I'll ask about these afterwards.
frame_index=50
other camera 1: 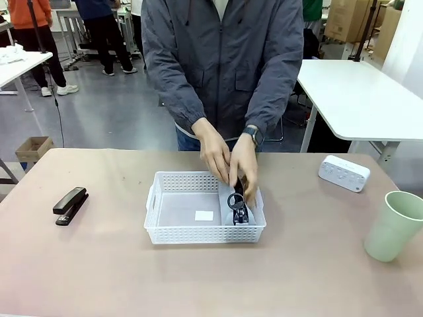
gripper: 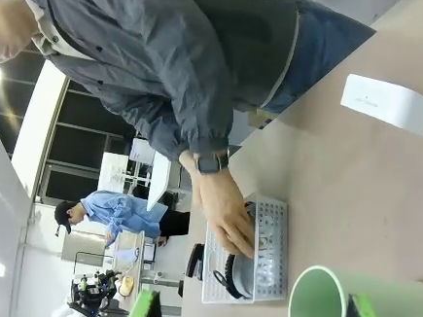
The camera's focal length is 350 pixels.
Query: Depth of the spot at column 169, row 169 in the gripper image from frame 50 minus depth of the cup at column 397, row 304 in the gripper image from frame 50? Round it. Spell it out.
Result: One hundred seventy-two centimetres
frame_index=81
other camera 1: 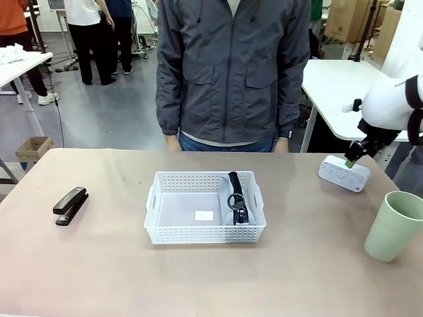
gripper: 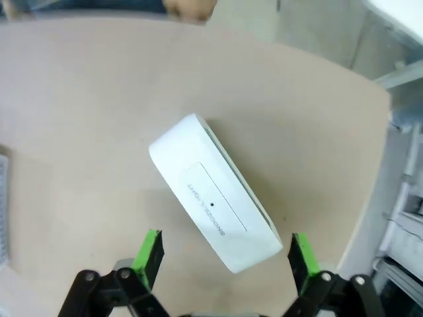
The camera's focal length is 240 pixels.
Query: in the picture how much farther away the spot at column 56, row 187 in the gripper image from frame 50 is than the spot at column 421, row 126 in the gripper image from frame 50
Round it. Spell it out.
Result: Five hundred fifty-four centimetres
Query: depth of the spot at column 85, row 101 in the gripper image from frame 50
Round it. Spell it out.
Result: Six hundred seventeen centimetres
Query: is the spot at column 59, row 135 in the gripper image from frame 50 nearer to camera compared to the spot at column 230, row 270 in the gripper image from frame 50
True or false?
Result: False
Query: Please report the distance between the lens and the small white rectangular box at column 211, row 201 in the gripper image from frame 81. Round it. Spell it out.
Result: Eighteen centimetres
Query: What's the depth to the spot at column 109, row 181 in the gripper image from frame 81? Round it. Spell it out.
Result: Twenty-five centimetres
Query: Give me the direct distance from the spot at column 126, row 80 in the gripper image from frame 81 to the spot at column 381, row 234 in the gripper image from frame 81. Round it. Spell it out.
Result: One hundred thirty-nine centimetres
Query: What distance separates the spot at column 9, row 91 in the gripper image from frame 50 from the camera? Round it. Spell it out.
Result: Five hundred thirty-four centimetres
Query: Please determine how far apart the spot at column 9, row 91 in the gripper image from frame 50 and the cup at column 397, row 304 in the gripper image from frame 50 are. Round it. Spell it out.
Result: Six hundred thirty-nine centimetres
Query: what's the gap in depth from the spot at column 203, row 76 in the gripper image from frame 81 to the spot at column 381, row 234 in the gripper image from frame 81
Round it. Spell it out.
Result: Eighty-one centimetres
